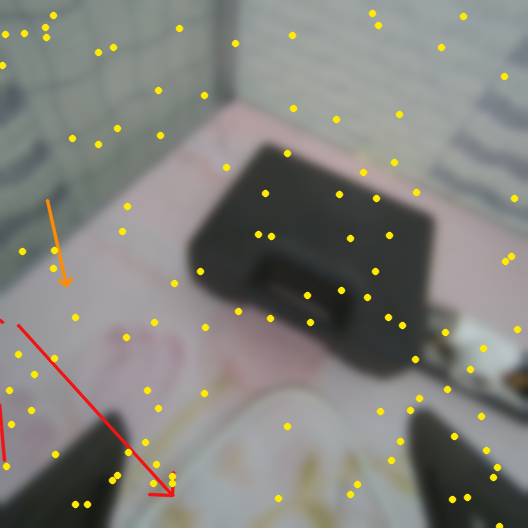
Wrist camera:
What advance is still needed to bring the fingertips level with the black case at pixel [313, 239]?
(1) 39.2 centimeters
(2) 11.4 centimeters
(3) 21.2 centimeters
3

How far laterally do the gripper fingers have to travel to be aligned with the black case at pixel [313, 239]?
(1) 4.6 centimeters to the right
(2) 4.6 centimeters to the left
1

